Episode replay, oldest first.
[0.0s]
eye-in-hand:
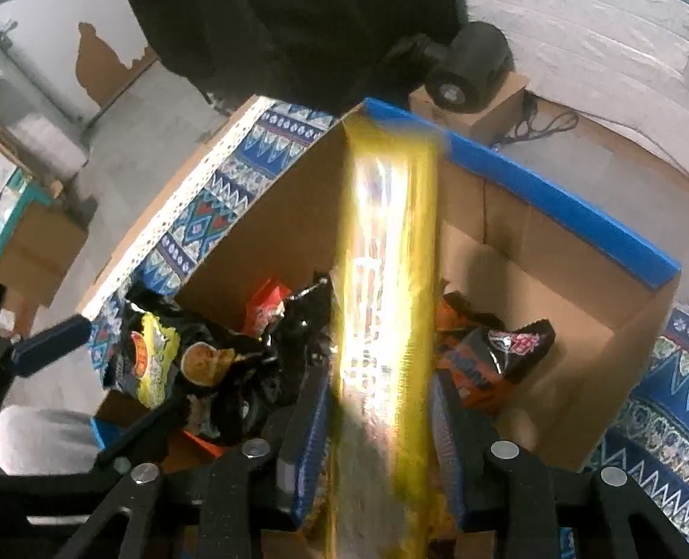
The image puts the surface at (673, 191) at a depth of 562 millimeters.
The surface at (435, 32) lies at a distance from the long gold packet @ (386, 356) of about 808 millimeters.
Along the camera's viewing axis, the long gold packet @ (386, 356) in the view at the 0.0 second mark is 99 millimeters out.
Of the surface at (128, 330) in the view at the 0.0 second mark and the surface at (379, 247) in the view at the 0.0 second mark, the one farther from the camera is the surface at (128, 330) in the view at the 0.0 second mark.
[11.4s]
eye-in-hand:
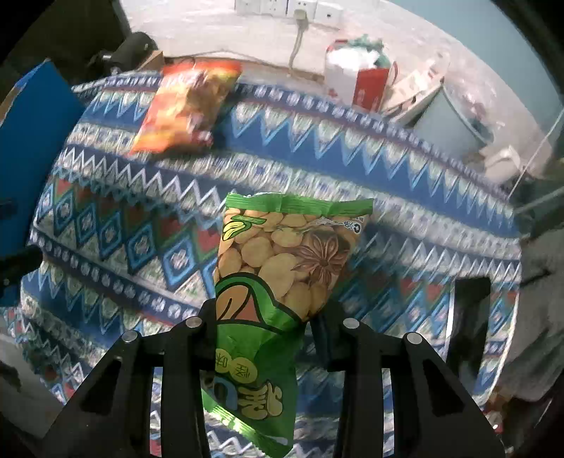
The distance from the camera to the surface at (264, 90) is 172 millimeters.
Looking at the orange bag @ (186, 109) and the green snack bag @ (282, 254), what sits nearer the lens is the green snack bag.
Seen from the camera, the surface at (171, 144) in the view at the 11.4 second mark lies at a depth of 130 millimeters.
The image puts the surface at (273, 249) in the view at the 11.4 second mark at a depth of 87 millimeters.
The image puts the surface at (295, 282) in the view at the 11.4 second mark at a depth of 79 millimeters.
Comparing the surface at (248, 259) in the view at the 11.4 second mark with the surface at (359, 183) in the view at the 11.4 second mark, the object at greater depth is the surface at (359, 183) in the view at the 11.4 second mark.
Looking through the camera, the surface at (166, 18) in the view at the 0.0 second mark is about 472 millimeters away.
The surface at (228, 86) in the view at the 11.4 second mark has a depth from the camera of 135 millimeters.
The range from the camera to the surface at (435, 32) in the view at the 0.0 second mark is 658 millimeters.
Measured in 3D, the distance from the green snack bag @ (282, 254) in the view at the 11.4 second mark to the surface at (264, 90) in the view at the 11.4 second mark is 164 millimeters.
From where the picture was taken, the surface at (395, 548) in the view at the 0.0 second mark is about 85 millimeters away.
